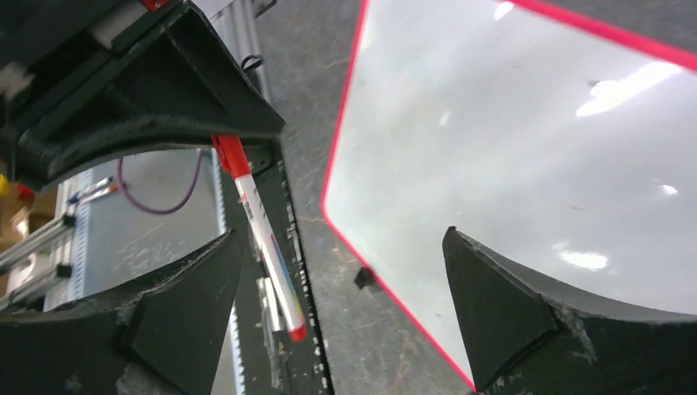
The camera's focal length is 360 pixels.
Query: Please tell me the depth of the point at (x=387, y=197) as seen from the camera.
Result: Approximately 33.1 cm.
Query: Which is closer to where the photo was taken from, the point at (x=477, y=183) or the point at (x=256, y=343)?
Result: The nearer one is the point at (x=477, y=183).
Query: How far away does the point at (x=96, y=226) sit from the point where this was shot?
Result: It's 69.3 cm away.
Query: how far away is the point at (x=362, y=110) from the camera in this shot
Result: Roughly 32.8 cm from the viewpoint.
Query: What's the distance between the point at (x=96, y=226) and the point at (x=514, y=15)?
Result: Best guess: 78.3 cm.
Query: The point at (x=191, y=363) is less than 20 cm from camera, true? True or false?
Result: True.
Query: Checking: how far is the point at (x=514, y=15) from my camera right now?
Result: Roughly 20.3 cm.
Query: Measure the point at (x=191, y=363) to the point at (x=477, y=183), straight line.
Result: My estimate is 21.2 cm.
